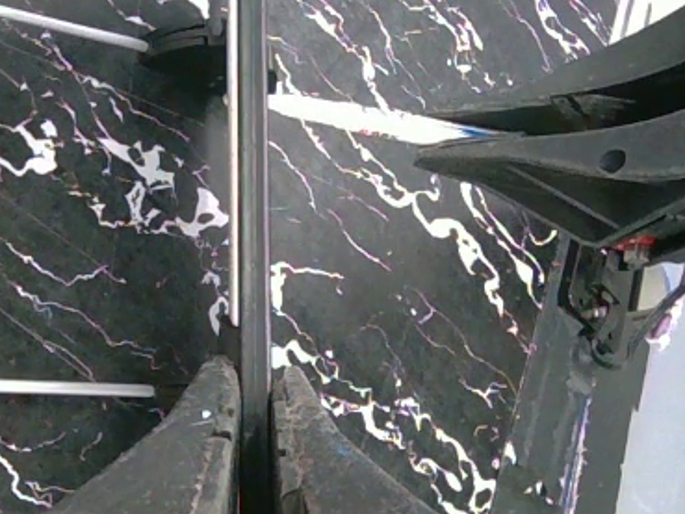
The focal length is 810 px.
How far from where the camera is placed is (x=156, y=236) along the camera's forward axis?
0.349 metres

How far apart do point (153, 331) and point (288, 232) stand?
0.096 meters

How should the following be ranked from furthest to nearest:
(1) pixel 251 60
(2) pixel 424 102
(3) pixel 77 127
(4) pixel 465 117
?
(2) pixel 424 102 → (3) pixel 77 127 → (4) pixel 465 117 → (1) pixel 251 60

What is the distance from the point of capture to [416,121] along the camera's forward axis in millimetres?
308

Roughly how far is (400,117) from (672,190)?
9.9 cm

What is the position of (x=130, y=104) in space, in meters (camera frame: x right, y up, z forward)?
(-0.095, 0.068, 0.355)

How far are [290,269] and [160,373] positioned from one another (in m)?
0.094

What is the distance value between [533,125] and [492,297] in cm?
22.8

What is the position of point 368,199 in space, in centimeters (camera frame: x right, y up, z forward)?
(1.3, 3.2, 45.4)

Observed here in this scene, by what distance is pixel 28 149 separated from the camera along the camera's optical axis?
0.314 meters

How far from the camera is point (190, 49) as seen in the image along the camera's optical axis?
1.193 feet

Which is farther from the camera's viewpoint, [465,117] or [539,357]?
[539,357]

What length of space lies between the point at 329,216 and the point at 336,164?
1.29 inches

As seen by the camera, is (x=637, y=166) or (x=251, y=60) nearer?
(x=251, y=60)

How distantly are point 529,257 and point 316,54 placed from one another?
210mm

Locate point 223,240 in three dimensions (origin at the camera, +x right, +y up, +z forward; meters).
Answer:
(-0.057, 0.008, 0.376)

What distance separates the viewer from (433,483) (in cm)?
43.7

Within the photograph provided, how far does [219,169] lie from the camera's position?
0.385 metres

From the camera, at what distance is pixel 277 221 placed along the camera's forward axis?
1.317ft

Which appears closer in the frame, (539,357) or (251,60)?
(251,60)

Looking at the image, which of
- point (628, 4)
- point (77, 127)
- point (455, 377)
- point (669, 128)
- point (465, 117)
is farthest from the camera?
point (628, 4)

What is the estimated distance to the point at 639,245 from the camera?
311 mm

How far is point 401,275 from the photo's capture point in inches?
18.05
